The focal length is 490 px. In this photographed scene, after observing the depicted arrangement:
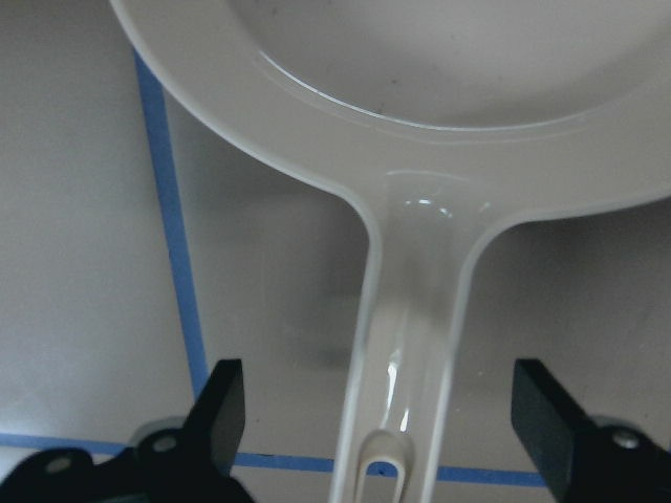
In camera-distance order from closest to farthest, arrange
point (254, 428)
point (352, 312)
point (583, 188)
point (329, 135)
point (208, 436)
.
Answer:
point (208, 436) → point (583, 188) → point (329, 135) → point (352, 312) → point (254, 428)

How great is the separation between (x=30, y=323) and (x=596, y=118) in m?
0.277

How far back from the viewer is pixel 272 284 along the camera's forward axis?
0.740 feet

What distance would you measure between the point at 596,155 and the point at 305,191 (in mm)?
110

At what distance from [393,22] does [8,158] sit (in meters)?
0.177

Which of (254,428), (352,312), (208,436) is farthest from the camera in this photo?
(254,428)

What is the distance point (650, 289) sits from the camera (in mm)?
205

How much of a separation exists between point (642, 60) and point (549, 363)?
13.0 cm

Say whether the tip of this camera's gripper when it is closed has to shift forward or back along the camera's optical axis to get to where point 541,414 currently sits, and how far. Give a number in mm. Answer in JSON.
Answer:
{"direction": "back", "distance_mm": 35}

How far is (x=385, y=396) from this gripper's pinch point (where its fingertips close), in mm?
23

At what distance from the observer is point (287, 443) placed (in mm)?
262

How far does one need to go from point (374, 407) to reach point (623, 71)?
0.148 meters

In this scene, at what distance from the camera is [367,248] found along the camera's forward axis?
21.3cm

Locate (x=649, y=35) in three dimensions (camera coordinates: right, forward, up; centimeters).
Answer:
(10.5, 16.7, 7.4)

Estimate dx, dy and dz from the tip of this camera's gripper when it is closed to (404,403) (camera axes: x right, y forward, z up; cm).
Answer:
(1.0, 2.0, -1.7)

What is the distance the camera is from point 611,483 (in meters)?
0.077

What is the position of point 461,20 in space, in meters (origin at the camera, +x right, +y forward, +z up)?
(0.042, 0.173, 0.081)

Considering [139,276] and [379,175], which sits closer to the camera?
[379,175]

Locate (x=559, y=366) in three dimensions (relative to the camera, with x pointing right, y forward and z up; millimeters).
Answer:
(98, 224, -53)

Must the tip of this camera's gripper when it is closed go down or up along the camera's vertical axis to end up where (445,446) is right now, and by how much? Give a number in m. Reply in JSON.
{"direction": "down", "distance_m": 0.062}

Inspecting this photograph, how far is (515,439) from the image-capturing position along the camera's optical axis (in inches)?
9.56

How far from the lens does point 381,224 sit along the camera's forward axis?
16.9cm

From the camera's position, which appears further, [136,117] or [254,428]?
[254,428]

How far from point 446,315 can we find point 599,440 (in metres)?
0.085

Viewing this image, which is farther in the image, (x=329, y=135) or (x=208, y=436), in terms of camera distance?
(x=329, y=135)

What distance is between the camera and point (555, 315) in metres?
0.215

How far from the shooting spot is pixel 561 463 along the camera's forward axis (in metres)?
0.113
